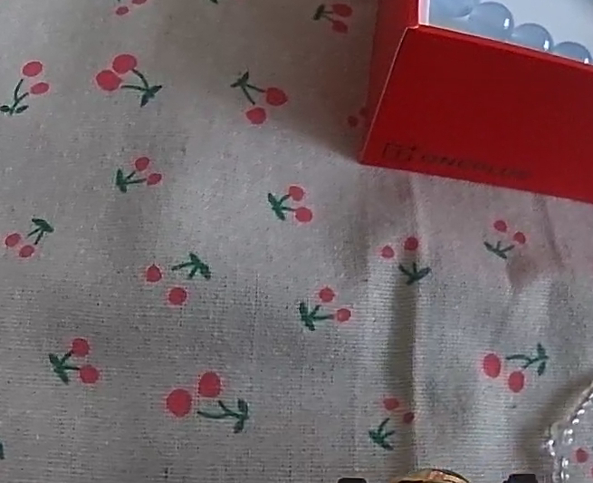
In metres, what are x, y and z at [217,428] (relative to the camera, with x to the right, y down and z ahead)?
(-0.019, 0.042, 0.149)

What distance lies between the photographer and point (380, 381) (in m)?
0.156

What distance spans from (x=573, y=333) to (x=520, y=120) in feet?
0.193

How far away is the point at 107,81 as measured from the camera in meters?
0.176

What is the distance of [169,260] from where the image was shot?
0.525 ft

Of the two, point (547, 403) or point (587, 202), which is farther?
point (587, 202)

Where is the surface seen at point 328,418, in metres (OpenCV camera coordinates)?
(0.007, 0.041, 0.152)

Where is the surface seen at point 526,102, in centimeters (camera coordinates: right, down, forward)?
(5.3, -3.3, 14.7)

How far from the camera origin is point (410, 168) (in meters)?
0.181

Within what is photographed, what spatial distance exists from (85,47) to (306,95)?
0.217ft

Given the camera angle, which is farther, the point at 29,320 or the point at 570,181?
the point at 570,181

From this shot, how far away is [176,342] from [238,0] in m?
0.104

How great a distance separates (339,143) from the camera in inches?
7.14

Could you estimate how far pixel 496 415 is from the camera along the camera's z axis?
0.511 ft

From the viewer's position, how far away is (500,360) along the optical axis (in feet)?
0.531

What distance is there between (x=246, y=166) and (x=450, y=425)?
0.083 metres

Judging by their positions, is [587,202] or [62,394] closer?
[62,394]

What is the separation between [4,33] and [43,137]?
4.3 cm

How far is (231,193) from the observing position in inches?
6.66

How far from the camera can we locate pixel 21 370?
149 millimetres
